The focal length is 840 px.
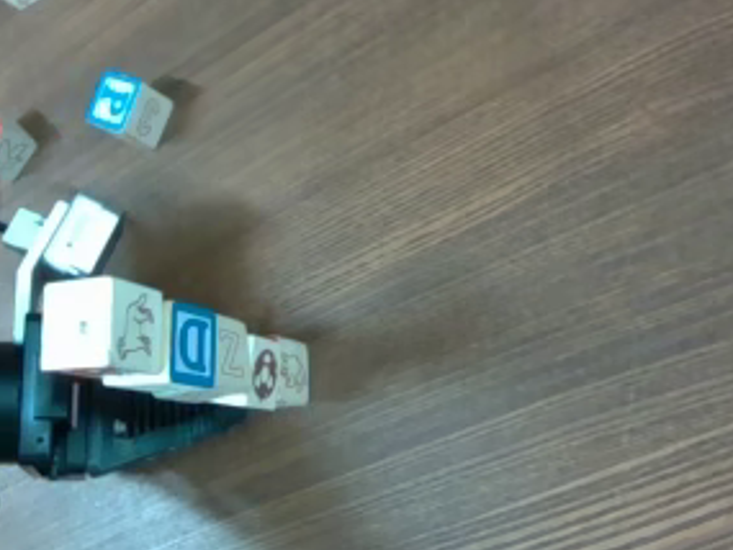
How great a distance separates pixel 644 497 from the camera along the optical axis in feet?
1.086

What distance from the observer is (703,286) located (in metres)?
0.339

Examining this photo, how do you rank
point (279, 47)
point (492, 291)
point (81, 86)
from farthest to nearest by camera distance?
point (81, 86) > point (279, 47) > point (492, 291)

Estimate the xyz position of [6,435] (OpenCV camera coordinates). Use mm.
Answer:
(-152, 68, 337)

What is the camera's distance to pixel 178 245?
444 millimetres

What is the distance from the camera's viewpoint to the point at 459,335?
37.4 centimetres

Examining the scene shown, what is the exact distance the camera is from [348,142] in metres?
0.416

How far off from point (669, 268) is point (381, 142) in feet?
0.472

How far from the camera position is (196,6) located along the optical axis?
473 mm

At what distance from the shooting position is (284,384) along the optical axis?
1.231ft

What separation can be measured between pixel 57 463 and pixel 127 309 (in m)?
0.117

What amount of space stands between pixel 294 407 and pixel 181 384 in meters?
0.110

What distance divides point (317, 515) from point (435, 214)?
0.489 feet

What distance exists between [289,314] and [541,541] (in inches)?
6.13

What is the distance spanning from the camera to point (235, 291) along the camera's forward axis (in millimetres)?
424

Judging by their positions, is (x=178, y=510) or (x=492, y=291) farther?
(x=178, y=510)

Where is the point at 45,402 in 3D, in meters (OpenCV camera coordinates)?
(-0.133, 0.052, 0.331)

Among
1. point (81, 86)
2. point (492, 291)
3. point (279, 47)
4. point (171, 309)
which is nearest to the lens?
point (171, 309)

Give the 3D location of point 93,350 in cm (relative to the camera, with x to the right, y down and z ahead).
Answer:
(-8.8, 2.4, 26.2)

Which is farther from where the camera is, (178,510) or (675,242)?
(178,510)

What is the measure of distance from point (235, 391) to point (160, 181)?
0.170m

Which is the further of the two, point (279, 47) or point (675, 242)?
point (279, 47)

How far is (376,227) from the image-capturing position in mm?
400
